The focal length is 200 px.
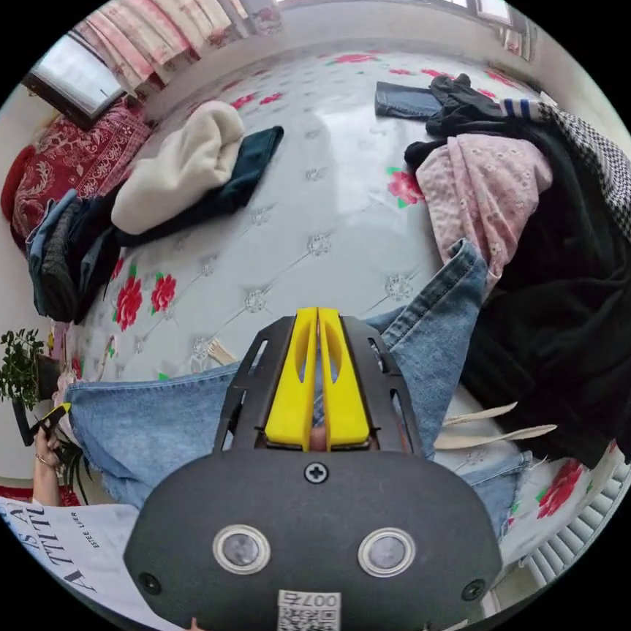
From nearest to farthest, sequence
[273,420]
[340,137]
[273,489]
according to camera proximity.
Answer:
[273,489] < [273,420] < [340,137]

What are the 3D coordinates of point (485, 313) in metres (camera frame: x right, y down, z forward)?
(0.163, -0.002, 0.157)

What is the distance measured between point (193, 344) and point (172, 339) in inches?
2.04

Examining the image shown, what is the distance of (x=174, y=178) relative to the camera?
22.8 cm

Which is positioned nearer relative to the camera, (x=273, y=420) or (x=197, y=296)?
(x=273, y=420)

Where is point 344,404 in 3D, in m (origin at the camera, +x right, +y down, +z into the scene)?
(0.010, 0.031, 0.068)

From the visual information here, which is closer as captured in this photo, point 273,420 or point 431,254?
point 273,420

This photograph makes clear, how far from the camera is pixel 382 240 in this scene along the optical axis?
0.759 feet

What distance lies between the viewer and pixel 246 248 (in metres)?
0.278

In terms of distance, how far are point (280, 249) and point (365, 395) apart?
235 mm

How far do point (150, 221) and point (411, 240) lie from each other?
1.467 feet

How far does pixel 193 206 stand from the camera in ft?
0.947

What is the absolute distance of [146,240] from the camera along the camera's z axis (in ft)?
1.168

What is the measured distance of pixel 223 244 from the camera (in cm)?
29.2

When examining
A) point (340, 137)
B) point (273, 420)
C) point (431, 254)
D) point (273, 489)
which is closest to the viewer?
point (273, 489)

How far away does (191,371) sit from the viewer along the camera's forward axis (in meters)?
0.260

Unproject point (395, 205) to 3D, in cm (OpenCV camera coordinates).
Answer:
(10.6, -14.5, 23.6)

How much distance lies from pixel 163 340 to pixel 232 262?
0.181 m

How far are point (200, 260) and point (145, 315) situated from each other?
16.9 centimetres

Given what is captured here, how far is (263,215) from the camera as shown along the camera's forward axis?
0.283m

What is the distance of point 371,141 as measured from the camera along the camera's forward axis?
267 mm

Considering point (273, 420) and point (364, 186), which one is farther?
point (364, 186)

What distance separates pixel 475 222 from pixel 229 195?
31.2 centimetres
